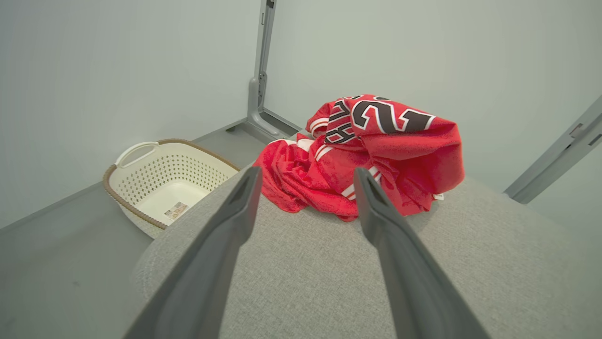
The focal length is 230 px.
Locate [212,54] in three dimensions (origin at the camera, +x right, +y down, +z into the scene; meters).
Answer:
(-0.255, -0.313, 0.663)

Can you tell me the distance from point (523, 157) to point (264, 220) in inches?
30.13

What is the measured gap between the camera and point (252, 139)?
100.0cm

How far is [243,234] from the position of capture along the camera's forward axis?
8.4cm

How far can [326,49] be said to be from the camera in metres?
0.79

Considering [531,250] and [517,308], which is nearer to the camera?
[517,308]

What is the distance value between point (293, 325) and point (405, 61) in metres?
0.73

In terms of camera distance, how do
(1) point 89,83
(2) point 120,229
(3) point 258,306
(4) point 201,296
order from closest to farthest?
(4) point 201,296 → (3) point 258,306 → (1) point 89,83 → (2) point 120,229

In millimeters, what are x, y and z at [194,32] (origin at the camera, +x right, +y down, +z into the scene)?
(-271, -334, 583)

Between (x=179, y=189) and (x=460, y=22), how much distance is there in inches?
35.58

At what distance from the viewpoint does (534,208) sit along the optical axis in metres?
0.67

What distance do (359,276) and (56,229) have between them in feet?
2.22

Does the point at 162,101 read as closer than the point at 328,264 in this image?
No

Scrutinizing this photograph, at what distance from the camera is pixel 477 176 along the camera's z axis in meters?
0.71

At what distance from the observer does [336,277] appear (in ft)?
0.80

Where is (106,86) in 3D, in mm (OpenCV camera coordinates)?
(-415, -162, 476)

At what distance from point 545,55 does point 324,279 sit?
2.399 feet

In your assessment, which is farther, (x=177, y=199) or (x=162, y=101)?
(x=177, y=199)

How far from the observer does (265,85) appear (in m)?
1.00

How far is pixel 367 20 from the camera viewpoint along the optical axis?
689 millimetres

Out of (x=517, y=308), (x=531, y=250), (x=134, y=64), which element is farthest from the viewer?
(x=134, y=64)

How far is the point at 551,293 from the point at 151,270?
47.5 cm

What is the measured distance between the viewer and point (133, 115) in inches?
21.93
